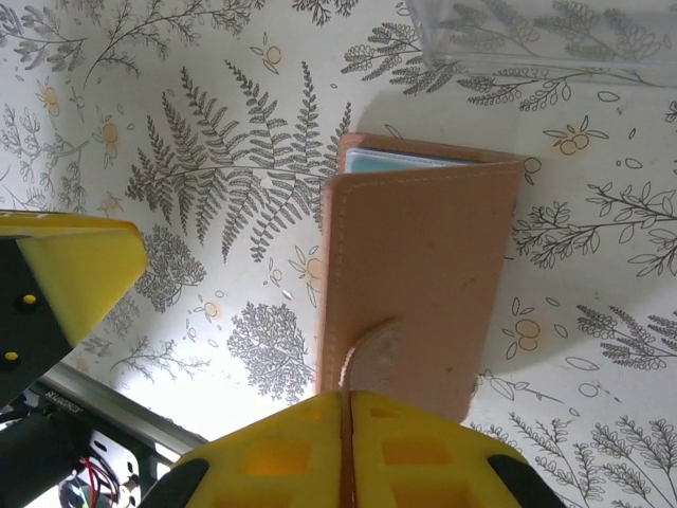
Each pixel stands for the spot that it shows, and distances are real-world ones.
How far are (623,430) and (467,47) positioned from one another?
157mm

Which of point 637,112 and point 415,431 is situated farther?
point 637,112

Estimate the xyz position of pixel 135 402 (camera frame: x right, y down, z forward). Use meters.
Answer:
(-0.157, 0.113, 0.312)

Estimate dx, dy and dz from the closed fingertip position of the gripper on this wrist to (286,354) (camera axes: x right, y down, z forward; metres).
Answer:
(-0.032, 0.020, 0.134)

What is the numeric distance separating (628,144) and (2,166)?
397 millimetres

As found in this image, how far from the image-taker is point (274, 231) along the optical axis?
21.0 centimetres

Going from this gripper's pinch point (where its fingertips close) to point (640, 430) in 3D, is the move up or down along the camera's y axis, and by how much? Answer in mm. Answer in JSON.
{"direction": "down", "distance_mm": 32}

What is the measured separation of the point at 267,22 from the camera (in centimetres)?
18.3

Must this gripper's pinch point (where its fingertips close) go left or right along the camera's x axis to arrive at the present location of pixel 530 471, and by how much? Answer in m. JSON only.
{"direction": "right", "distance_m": 0.026}

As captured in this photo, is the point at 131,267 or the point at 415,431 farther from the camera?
the point at 131,267

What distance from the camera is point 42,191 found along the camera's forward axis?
11.64 inches

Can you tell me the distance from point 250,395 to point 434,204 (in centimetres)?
19.3

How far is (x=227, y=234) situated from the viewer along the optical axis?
0.225 metres

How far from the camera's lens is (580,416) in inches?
6.47

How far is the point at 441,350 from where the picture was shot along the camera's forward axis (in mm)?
136

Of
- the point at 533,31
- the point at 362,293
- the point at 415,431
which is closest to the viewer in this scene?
the point at 415,431

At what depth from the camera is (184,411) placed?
0.286 m

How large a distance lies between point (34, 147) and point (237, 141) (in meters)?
0.184

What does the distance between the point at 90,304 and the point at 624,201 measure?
17.9 cm

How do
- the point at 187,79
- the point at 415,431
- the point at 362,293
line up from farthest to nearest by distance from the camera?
1. the point at 187,79
2. the point at 362,293
3. the point at 415,431

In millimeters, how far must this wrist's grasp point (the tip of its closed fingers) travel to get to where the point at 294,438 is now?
25

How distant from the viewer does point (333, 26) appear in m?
0.170

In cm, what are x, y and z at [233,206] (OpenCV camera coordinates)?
(-5.7, -2.5, 21.8)

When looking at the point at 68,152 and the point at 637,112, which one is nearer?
the point at 637,112

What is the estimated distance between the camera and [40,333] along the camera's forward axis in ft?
0.394

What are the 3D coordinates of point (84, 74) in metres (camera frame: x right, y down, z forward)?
(-0.155, -0.108, 0.245)

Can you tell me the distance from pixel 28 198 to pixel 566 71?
1.165ft
